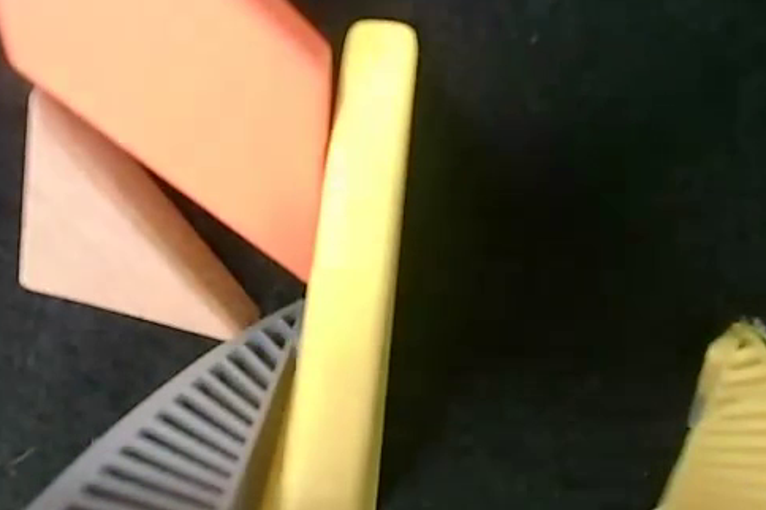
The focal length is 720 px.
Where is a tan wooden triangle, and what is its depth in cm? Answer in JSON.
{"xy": [103, 243], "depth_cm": 10.2}
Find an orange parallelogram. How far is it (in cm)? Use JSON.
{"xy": [136, 45], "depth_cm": 7.9}
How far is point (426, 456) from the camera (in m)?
0.128
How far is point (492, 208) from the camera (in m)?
0.102
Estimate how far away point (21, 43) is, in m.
0.080
